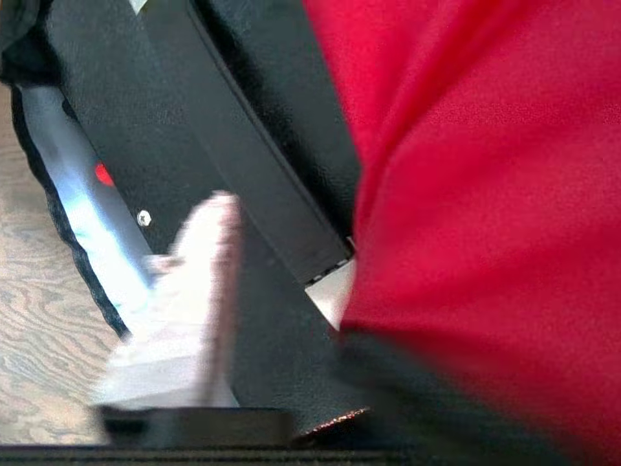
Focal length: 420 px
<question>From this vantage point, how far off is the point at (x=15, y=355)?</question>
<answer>49.3 cm</answer>
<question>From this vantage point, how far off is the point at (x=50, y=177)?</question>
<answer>21.3 cm</answer>
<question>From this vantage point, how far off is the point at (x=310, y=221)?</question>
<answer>11.8 cm</answer>
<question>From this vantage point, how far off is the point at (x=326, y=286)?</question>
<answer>11.9 cm</answer>
